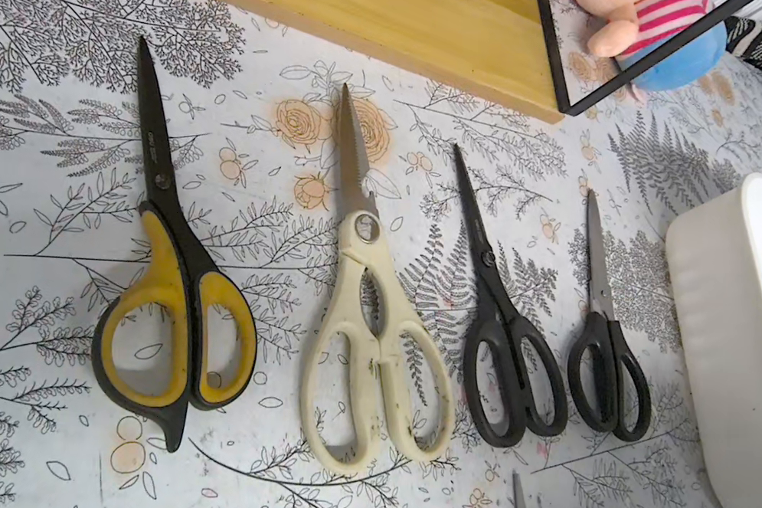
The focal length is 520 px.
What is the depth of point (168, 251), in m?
0.220
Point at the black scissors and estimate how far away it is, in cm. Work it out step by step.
Position in the image: (498, 327)
Edge pixels: (455, 146), (524, 429)
Size in pixels = √((524 − 455)² + (429 − 146)²) = 291 px
Actual size ≈ 16.5 cm
Distance from the camera = focal length × actual size / size in pixels = 520 × 16.5 / 291 = 29.5 cm
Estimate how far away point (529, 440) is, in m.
0.297
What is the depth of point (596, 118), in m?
0.433
